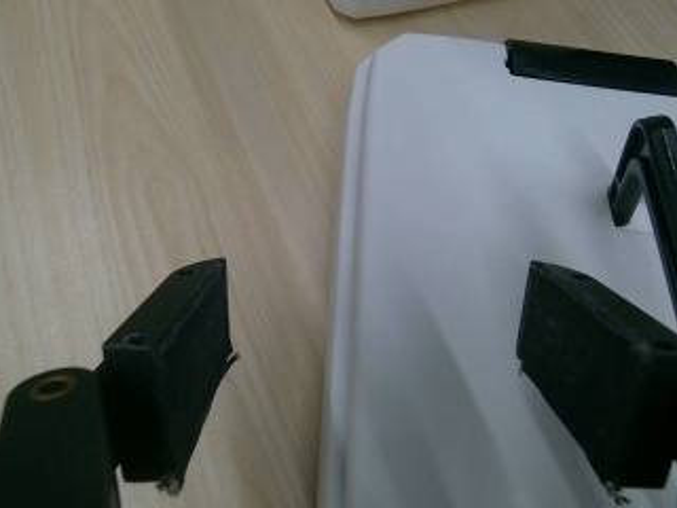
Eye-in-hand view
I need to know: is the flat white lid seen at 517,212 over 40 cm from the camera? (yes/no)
No.
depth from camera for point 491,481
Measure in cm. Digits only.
11.6
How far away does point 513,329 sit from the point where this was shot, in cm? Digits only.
13.2
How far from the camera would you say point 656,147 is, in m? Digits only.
0.113
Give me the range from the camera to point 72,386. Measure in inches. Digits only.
2.5
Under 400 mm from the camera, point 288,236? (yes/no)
Yes.
